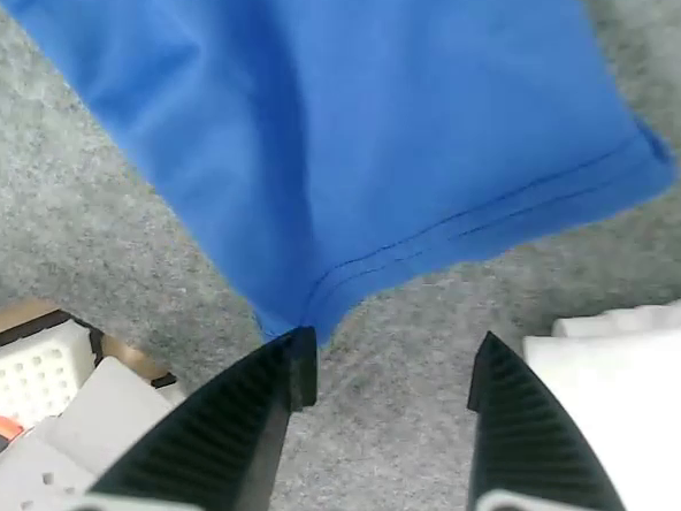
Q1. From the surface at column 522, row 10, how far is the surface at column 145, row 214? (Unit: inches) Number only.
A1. 6.0

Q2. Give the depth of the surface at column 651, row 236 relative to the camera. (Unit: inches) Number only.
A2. 7.6

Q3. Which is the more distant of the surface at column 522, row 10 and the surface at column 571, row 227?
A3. surface at column 571, row 227

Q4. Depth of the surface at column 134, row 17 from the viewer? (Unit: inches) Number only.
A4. 6.8

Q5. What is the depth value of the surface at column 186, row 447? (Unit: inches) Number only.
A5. 3.6

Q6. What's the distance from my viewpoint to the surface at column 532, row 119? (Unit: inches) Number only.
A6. 7.0

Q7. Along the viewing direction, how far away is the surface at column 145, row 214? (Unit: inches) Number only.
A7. 8.1

